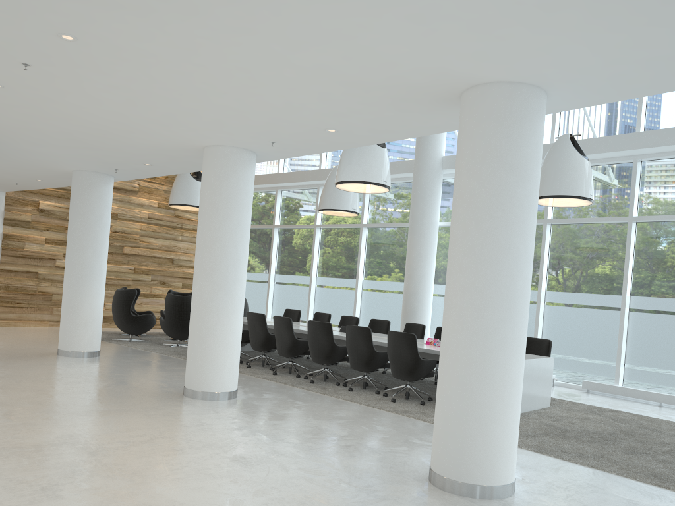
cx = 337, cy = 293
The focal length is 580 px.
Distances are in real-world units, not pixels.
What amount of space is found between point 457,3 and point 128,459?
3940 mm

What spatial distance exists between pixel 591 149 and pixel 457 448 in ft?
26.5

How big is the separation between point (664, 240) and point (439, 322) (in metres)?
4.86

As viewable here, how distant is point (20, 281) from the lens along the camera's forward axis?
13729mm

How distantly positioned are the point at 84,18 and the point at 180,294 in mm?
11581

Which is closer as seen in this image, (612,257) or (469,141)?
(469,141)

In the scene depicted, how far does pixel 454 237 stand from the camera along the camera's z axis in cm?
456

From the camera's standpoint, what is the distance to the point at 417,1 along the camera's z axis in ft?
10.7

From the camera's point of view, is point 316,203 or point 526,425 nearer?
point 526,425

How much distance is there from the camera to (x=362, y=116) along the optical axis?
5.49m

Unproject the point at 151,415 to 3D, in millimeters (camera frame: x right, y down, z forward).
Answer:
(-1934, 1271, 6091)

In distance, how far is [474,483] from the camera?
14.2 ft

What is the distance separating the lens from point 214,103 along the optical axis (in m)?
5.46

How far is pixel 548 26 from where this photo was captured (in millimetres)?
3428

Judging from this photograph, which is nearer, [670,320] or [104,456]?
[104,456]

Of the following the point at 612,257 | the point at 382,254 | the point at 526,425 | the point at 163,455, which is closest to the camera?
the point at 163,455

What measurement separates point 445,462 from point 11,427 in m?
3.81

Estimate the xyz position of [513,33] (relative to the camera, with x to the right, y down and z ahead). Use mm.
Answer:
(1068, -1583, 3554)

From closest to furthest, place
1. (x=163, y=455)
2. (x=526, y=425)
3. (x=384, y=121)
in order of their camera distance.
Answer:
(x=163, y=455), (x=384, y=121), (x=526, y=425)

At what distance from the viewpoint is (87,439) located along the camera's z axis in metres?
5.04

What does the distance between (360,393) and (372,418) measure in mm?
1616

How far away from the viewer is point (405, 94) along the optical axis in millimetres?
4785

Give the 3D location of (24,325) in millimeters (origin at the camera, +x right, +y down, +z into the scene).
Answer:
(-7416, 750, 13830)
